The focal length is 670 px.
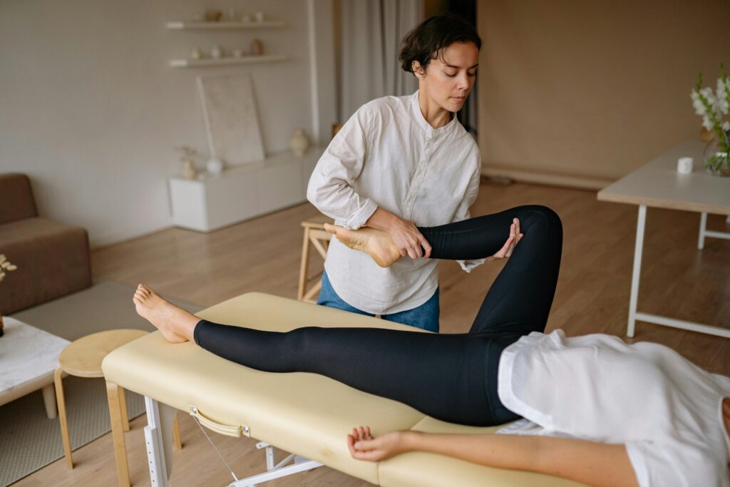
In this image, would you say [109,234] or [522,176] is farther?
[522,176]

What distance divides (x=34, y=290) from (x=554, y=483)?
111 inches

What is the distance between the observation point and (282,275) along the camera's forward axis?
3574 mm

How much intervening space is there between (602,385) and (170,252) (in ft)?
10.6

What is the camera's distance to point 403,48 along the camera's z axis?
66.4 inches

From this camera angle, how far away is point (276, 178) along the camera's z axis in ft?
16.0

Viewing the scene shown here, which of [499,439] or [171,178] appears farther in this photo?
[171,178]

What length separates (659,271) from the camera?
354 cm

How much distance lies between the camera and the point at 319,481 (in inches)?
75.5

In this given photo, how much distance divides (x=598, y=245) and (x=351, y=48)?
2837mm

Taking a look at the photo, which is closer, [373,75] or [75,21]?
[75,21]

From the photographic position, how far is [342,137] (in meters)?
1.64

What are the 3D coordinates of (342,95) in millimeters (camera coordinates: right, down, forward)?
(-197, -1297, 5855)

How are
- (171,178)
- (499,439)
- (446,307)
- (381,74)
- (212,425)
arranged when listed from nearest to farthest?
(499,439)
(212,425)
(446,307)
(171,178)
(381,74)

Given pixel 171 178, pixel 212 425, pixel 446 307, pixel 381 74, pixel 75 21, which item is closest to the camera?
pixel 212 425

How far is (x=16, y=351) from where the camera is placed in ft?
7.25

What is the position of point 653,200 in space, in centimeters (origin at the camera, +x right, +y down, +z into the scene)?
(110, -17, 254)

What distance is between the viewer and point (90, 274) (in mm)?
3463

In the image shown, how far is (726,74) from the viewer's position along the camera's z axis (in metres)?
4.89

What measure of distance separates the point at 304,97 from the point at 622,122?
8.59 ft

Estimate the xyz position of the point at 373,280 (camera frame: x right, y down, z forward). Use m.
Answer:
(0.02, 0.10, 1.77)

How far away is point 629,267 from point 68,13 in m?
3.41

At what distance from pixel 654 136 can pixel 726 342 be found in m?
2.98
